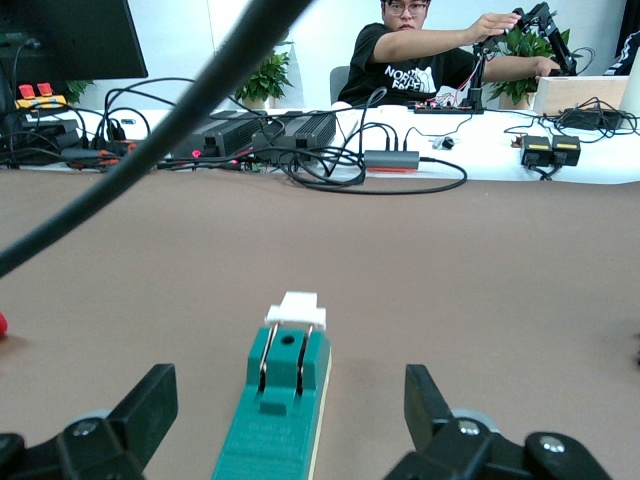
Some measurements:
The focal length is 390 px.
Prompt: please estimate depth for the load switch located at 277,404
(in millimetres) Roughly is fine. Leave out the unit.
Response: 206

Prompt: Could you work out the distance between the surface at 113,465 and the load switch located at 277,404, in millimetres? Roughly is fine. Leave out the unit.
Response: 128

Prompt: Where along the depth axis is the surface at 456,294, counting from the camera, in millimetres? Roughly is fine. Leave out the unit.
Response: 346

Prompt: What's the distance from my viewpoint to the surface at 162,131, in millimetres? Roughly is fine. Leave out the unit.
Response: 93

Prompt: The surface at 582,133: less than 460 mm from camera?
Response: no

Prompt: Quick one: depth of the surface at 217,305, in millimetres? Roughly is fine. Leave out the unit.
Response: 345

